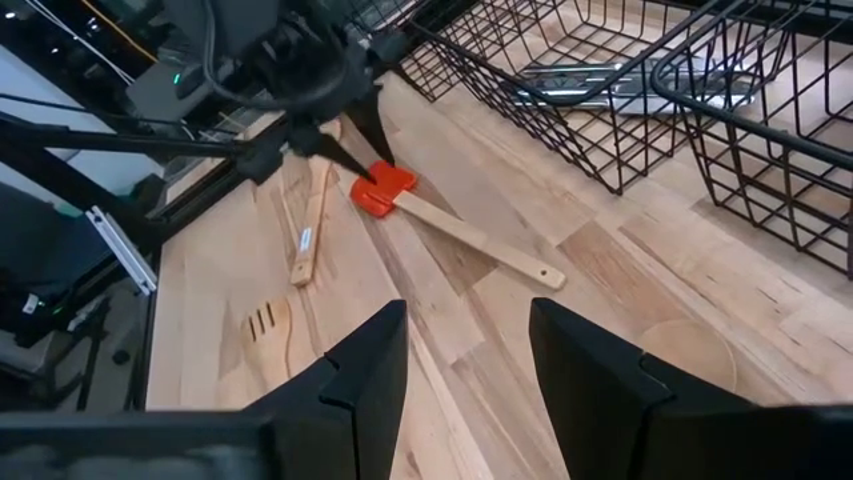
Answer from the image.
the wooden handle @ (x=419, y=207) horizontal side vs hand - left
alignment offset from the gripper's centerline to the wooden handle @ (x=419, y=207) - left 2.7 cm, down 7.2 cm
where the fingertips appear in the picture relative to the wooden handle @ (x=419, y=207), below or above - below
